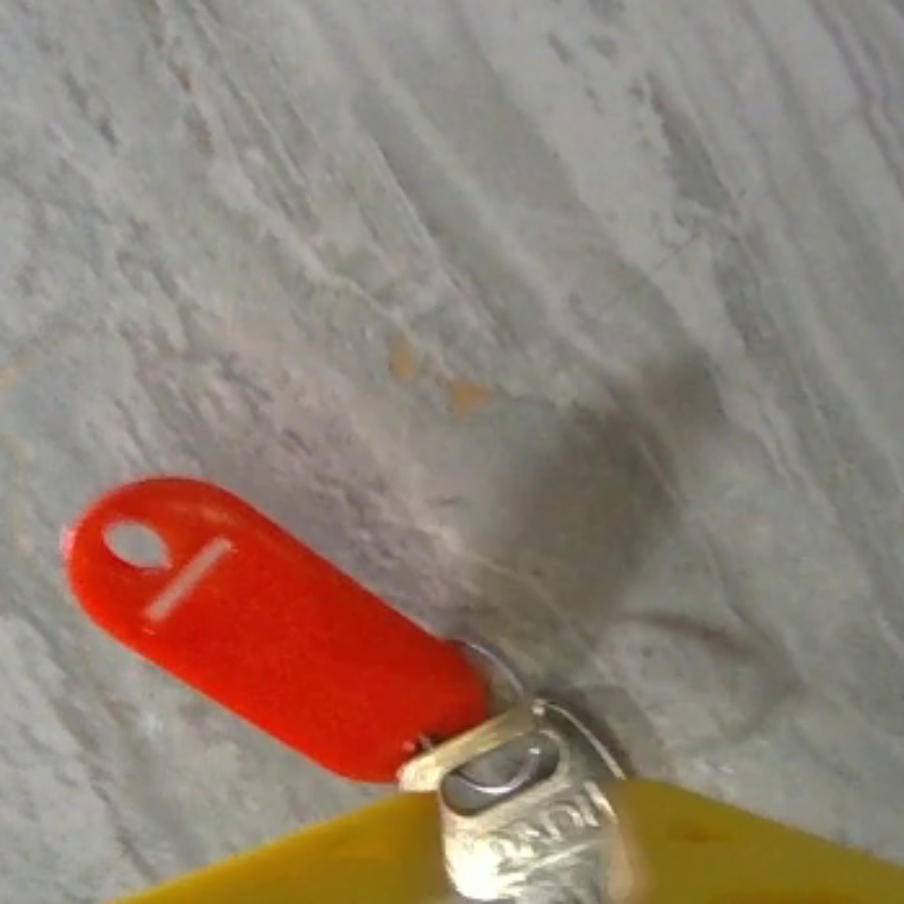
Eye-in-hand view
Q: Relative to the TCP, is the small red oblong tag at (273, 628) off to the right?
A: No.
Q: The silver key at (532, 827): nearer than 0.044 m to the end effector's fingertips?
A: Yes.
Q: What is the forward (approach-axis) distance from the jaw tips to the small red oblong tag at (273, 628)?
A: 0.016 m.
